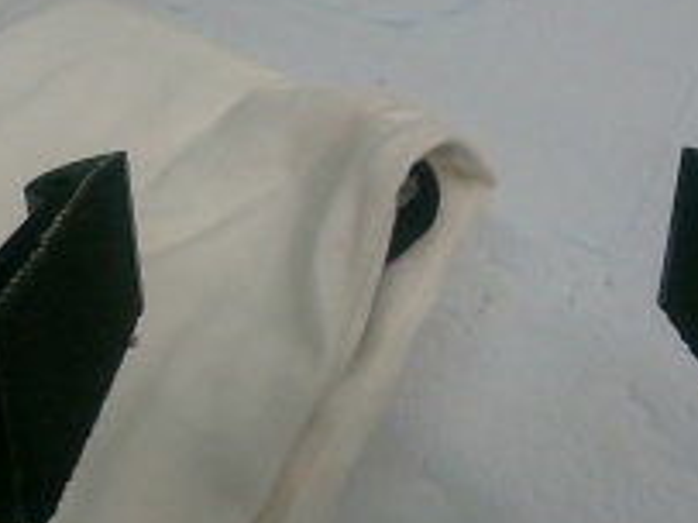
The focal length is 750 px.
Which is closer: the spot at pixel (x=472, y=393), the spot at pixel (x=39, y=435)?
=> Comparing the spot at pixel (x=472, y=393) with the spot at pixel (x=39, y=435), the nearer to the camera is the spot at pixel (x=39, y=435).
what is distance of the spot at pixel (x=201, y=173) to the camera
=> The z-distance from the camera to the spot at pixel (x=201, y=173) is 18.4 centimeters.
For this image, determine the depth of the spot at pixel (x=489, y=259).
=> The z-distance from the camera to the spot at pixel (x=489, y=259) is 18.3 centimeters.
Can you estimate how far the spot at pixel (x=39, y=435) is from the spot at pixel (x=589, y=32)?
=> A string stretched from the spot at pixel (x=589, y=32) to the spot at pixel (x=39, y=435) would measure 20.9 centimeters.
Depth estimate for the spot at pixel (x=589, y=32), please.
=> The range from the camera to the spot at pixel (x=589, y=32) is 23.2 centimeters.
